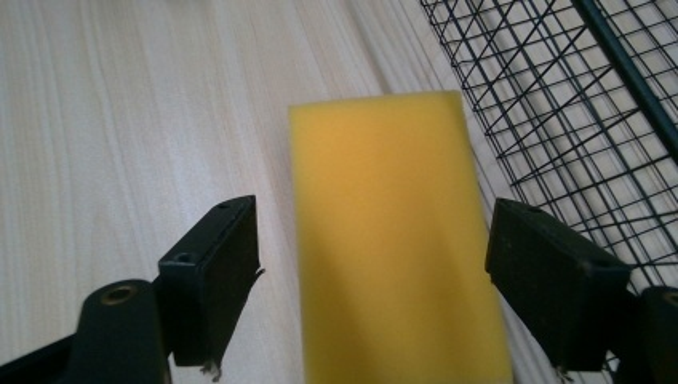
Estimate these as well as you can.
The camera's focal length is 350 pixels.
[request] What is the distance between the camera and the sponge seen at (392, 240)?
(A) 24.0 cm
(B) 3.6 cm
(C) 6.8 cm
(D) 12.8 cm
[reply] D
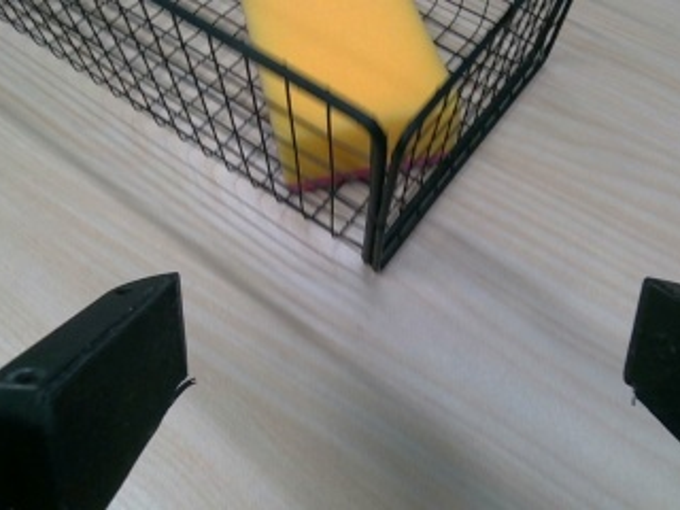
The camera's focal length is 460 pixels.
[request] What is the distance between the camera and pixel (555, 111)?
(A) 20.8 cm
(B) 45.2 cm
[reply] A
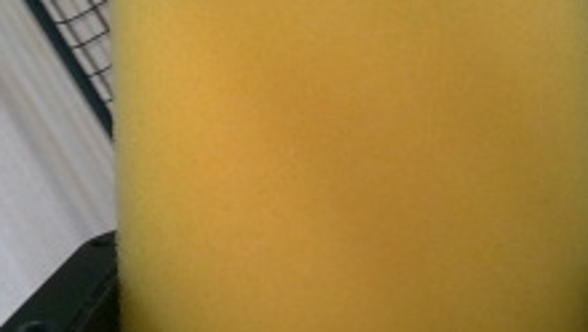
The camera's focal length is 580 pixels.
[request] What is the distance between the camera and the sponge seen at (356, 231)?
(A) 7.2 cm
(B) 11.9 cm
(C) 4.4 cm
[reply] A
